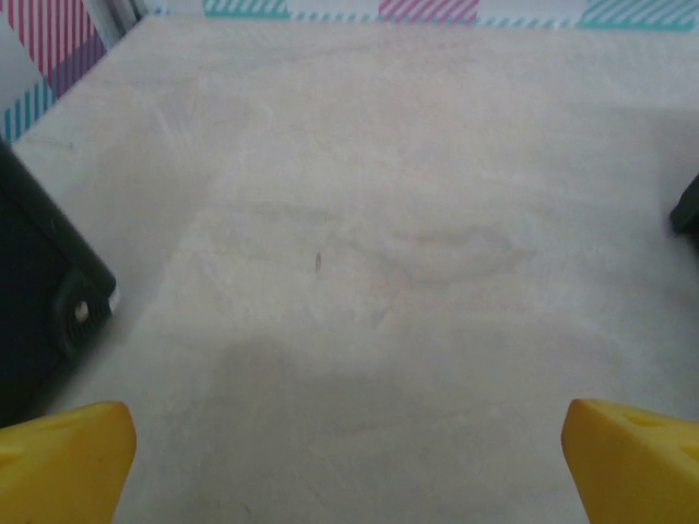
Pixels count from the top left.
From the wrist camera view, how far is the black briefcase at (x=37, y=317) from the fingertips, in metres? approx 0.128 metres
